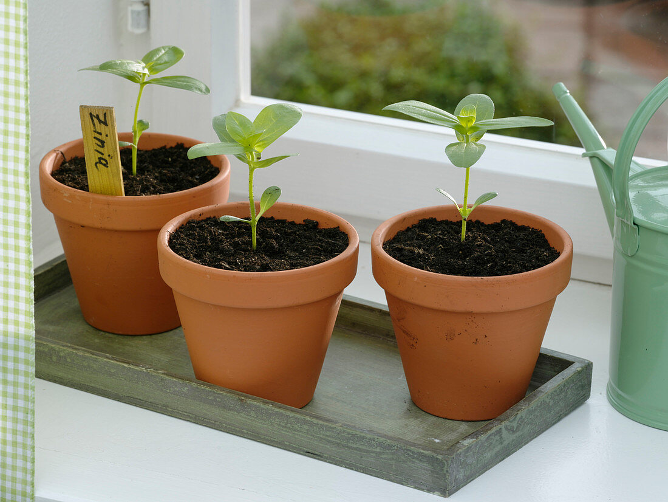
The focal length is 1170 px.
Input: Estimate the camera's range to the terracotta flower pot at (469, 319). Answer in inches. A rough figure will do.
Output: 24
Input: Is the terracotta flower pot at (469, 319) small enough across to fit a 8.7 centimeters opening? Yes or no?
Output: no
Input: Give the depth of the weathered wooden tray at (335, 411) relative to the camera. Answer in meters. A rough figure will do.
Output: 0.68
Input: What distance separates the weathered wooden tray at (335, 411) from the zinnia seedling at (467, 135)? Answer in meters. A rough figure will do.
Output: 0.18
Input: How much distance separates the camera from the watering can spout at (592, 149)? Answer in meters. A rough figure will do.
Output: 0.68
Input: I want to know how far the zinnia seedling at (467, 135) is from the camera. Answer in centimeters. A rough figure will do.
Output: 62
